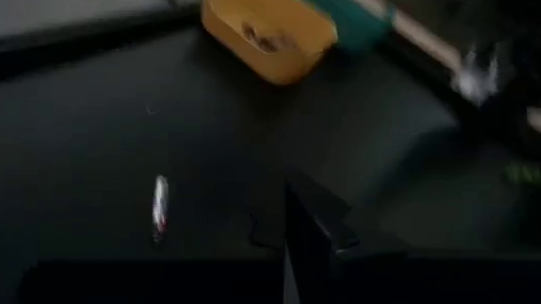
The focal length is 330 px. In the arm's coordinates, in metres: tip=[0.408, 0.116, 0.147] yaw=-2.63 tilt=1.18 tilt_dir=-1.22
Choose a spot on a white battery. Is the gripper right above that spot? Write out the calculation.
White battery: at (160, 206)
Going straight down, the gripper lands: below the image
Error right in the image ≈ -0.028 m
Error up in the image ≈ 0.062 m
Image right, in the arm's axes = (cos(yaw), sin(yaw)) = (cos(-2.63), sin(-2.63)) = (-0.872, -0.490)
Image up, in the arm's axes = (-sin(yaw), cos(yaw)) = (0.490, -0.872)
Move = error right × image right + error up × image up = -0.028 × (-0.872, -0.490) + 0.062 × (0.490, -0.872) = (0.055, -0.040) m
New position = tip + move = (0.408, 0.116) + (0.055, -0.040) = (0.463, 0.076) m
Length of the move = √(0.055² + (-0.040)²) = 0.068 m
Lined up (within 0.02 m)? 0.068 ≥ 0.02, so no
